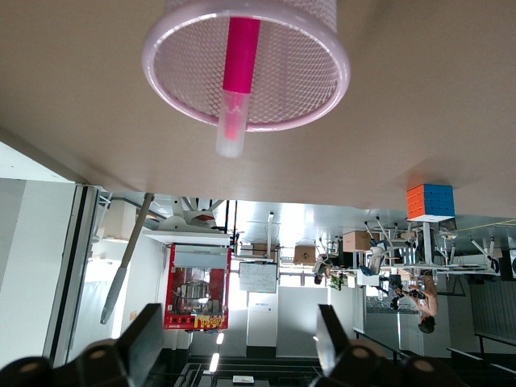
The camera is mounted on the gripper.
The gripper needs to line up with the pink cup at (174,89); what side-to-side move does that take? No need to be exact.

Left: 3 cm.

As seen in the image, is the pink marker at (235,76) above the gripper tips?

Yes.

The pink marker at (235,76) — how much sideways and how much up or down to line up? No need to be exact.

Left: 0 cm, then up: 12 cm.

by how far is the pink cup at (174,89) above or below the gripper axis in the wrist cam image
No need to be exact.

Up: 11 cm.

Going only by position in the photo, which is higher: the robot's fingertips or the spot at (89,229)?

The spot at (89,229).

